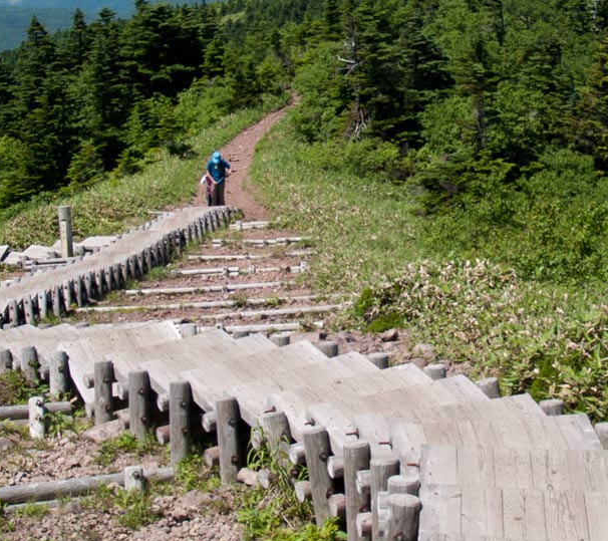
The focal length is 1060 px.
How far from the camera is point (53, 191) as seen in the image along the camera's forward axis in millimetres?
49133

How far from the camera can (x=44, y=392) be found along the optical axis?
11.6 m

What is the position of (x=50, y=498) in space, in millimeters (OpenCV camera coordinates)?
(-2165, 1937, 9098)

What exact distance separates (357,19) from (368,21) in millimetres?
495

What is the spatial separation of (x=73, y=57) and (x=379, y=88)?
28392 mm

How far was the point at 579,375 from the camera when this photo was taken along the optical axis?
10.4 meters

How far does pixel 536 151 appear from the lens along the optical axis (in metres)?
46.3

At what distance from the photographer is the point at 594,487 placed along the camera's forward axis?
669 cm

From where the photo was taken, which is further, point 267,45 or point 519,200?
point 267,45

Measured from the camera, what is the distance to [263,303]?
17078 mm

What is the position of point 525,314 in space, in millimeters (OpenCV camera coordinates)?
(2713, 532, 13209)

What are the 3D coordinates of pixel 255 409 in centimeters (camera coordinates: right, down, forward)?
(-41, 114, 885)

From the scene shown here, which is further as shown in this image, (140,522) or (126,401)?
(126,401)

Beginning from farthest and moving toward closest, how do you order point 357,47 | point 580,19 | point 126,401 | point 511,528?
point 580,19 > point 357,47 > point 126,401 > point 511,528

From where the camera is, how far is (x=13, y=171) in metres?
54.2

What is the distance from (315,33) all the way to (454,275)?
47818 mm

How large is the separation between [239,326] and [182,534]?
7.30 metres

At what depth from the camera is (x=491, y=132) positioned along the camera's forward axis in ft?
136

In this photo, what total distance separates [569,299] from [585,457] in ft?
24.9

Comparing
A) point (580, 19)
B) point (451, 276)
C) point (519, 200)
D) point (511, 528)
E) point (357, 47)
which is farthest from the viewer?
point (580, 19)

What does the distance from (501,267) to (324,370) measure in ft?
25.5

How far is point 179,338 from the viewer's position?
39.9 ft

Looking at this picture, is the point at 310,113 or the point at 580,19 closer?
the point at 310,113
